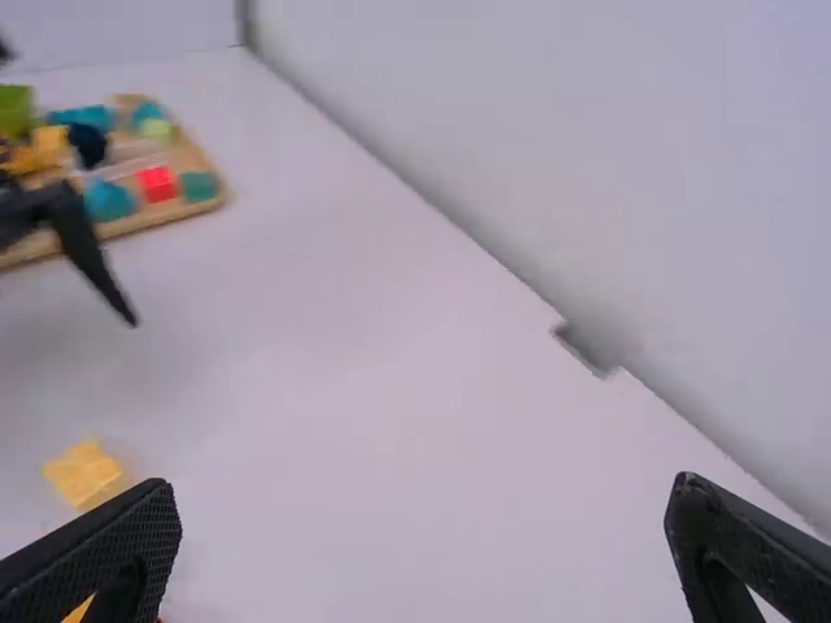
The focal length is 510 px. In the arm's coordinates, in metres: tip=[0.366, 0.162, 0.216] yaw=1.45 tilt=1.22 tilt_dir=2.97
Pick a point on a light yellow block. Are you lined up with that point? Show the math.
Light yellow block: pixel (87, 476)
Where the gripper would land if lowered straight down: below the image
Gap right in the image ≈ -0.180 m
Gap up in the image ≈ 0.109 m
Image right, in the arm's axes = (cos(yaw), sin(yaw)) = (cos(1.45), sin(1.45)) = (0.121, 0.993)
Image up, in the arm's axes = (-sin(yaw), cos(yaw)) = (-0.993, 0.121)
Move = gap right × image right + gap up × image up = -0.180 × (0.121, 0.993) + 0.109 × (-0.993, 0.121) = (-0.130, -0.166) m
Target = tip + move = (0.366, 0.162) + (-0.130, -0.166) = (0.236, -0.004) m
Distance to move = √((-0.130)² + (-0.166)²) = 0.211 m
Lined up (within 0.02 m)? 0.211 ≥ 0.02, so no
